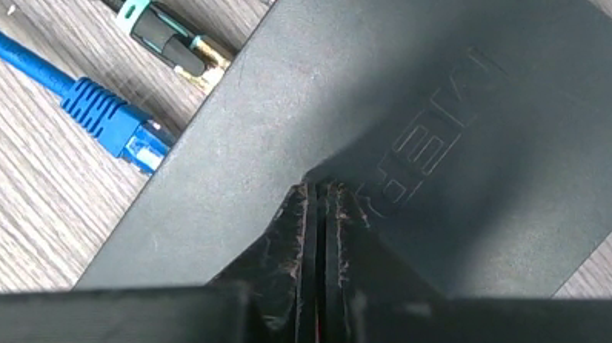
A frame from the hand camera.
[request] A tray lid slides in from the camera's right side. Which is hidden last: the blue plug seen at (123, 126) or the switch seen at (488, 86)? Return JSON.
[reply] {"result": "the blue plug"}
[request] To set a cup at the far right of the pair in the image, next to which object should it go, the blue plug seen at (123, 126) or the switch seen at (488, 86)? Return JSON.
[reply] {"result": "the switch"}
[request] Pushed sideways the short way to the frame's border, which border does the gold-and-teal plug seen at (171, 45) hit, left or right? Return JSON.
[reply] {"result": "left"}
